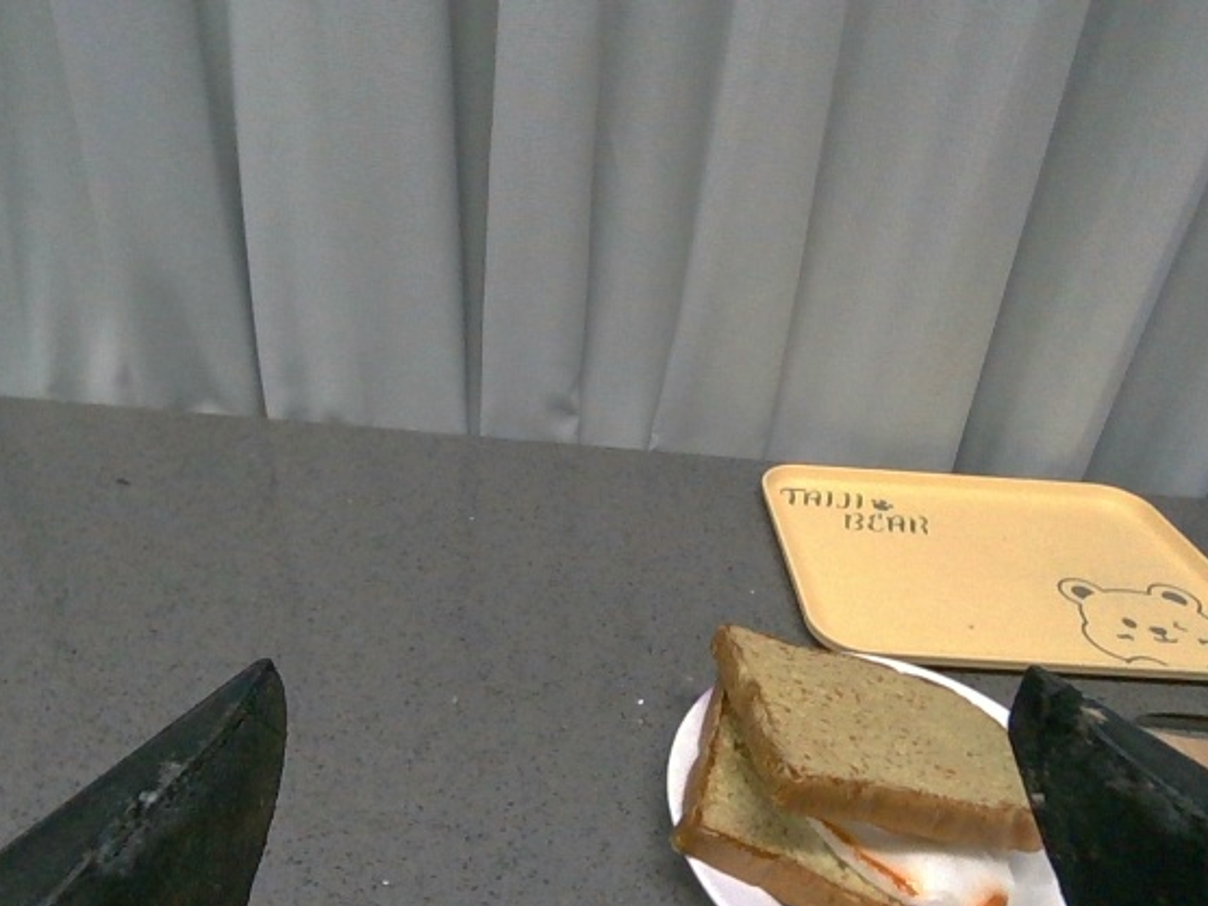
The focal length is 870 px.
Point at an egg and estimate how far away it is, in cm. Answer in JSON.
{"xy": [946, 881], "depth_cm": 35.0}
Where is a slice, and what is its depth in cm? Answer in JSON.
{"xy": [733, 831], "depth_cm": 35.3}
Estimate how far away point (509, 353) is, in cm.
68.7
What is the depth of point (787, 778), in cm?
32.5
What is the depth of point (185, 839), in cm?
7.6
